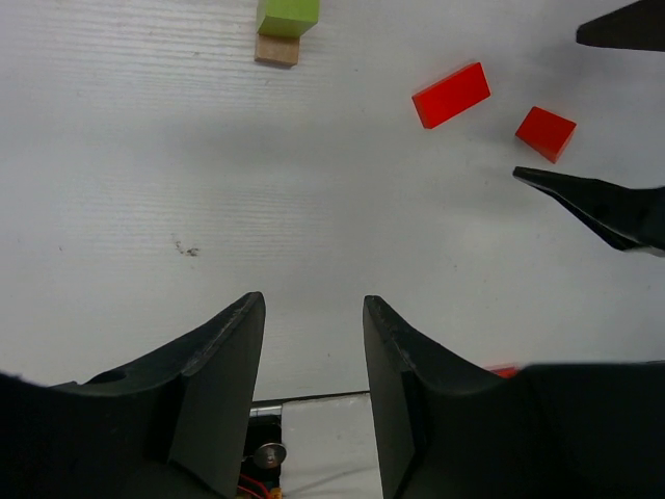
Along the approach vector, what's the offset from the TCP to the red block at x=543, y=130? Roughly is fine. 19 centimetres
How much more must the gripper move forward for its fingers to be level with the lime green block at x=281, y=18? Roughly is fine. 12 centimetres
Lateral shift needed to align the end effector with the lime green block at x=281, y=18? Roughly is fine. 2 centimetres left
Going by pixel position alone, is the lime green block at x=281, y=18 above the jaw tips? yes
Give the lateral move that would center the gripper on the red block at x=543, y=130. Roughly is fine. 17 centimetres right
